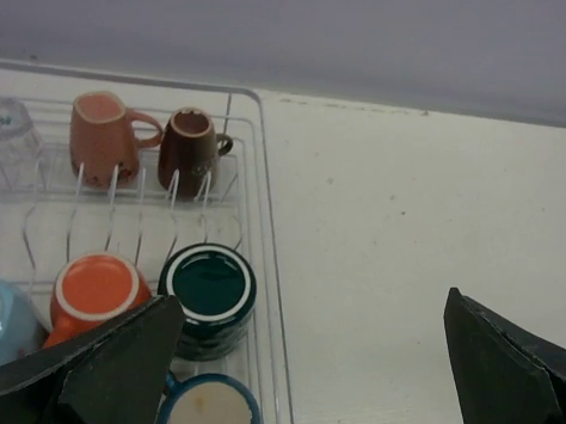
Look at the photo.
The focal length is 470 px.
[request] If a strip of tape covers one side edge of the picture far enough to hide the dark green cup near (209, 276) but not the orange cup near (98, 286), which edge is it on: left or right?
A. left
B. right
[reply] B. right
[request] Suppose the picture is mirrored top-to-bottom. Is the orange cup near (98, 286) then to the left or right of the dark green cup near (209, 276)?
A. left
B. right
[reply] A. left
